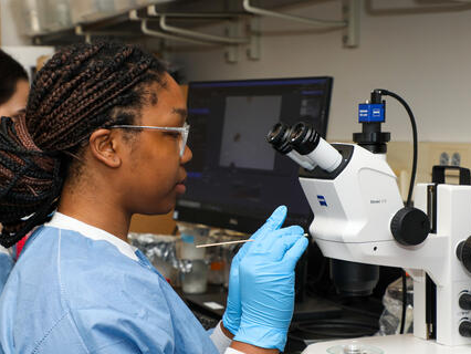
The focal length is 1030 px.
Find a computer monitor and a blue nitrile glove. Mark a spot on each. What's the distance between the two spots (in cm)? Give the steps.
Computer monitor: at (246, 152), depth: about 196.6 cm
Blue nitrile glove: at (233, 270), depth: about 150.6 cm
Offset in the image plane: about 19.3 cm
Depth offset = 196.6 - 150.6 = 46.0 cm
Distance = sqrt(offset in the image plane^2 + depth offset^2) = sqrt(19.3^2 + 46.0^2) = 49.9 cm
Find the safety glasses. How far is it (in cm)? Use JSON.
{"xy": [163, 128], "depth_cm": 140.2}
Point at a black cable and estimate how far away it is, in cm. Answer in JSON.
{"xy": [411, 184], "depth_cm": 160.7}
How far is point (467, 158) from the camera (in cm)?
184.2
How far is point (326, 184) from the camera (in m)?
1.41
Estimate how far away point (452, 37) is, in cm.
189.8
